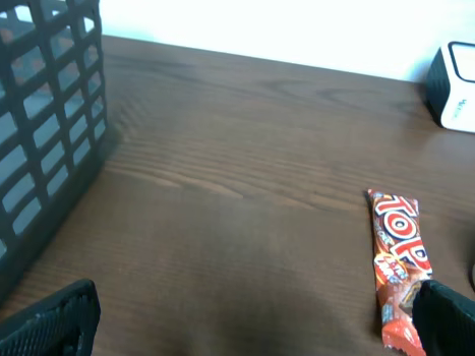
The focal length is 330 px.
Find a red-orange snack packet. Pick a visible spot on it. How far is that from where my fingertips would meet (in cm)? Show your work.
Where the fingertips would meet: pixel (250, 298), depth ~ 9.5 cm
Red-orange snack packet: pixel (401, 262), depth ~ 27.0 cm
Ahead = object depth - fingertip depth = 27.0 - 9.5 = 17.5 cm
Right of the fingertips ~ 12.2 cm
Down from the fingertips ~ 3.3 cm
Total distance = sqrt(ahead**2 + right**2 + down**2) = sqrt(17.5**2 + 12.2**2 + 3.3**2) = 21.6 cm
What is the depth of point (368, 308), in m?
0.251
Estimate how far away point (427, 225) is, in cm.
32.2
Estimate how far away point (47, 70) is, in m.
0.200
